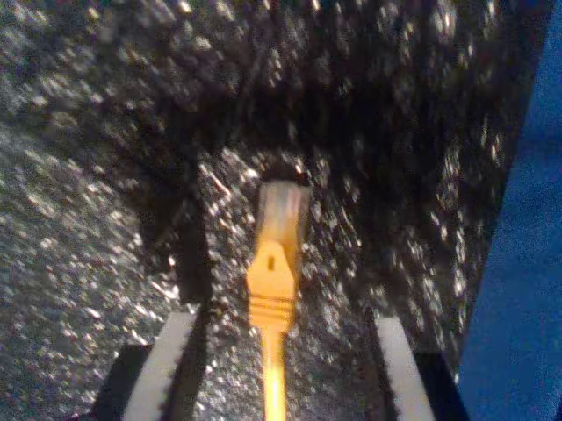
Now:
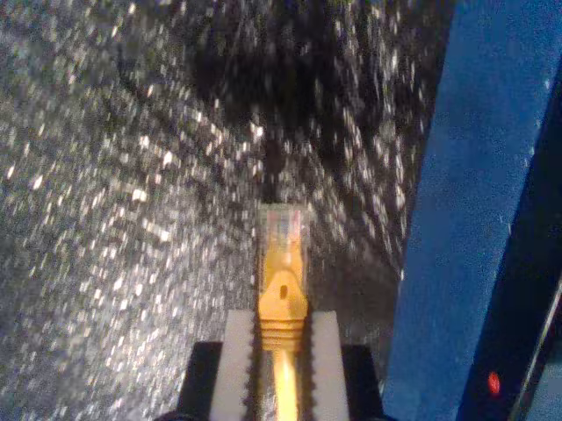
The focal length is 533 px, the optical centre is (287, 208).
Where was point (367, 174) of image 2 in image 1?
[417, 250]
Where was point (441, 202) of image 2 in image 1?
[512, 290]
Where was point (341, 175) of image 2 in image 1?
[383, 250]
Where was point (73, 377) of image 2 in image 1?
out of view
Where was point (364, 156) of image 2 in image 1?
[415, 228]
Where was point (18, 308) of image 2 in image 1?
out of view
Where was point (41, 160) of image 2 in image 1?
out of view
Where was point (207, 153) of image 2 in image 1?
[212, 215]
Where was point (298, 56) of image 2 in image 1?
[334, 97]
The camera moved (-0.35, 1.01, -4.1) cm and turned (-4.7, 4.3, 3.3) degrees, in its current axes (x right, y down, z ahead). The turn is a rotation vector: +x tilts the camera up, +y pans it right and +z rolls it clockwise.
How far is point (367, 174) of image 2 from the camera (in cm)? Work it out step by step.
Same point in image 1: (417, 250)
Lens distortion: small
Without the rotation = (417, 250) rotated by (4.7, -4.3, -3.3) degrees = (376, 200)
Shift in y = 200 - 174 = 26 px
Pixels from centre = 200 - 208 = -8 px
Depth = (focal length · move down - pixels from centre · move ahead) / shift = (533 · 1.01 - (-8) · (-4.1)) / 26 = (538.33 - 32.8) / 26 = 505.53 / 26 = 19.4 cm
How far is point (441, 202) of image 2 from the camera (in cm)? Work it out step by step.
Same point in image 1: (512, 290)
Lens distortion: small
Without the rotation = (512, 290) rotated by (4.7, -4.3, -3.3) degrees = (468, 233)
Shift in y = 233 - 202 = 31 px
Pixels from centre = 233 - 208 = 25 px
Depth = (focal length · move down - pixels from centre · move ahead) / shift = (533 · 1.01 - 25 · (-4.1)) / 31 = (538.33 - (-102.5)) / 31 = 640.83 / 31 = 20.7 cm
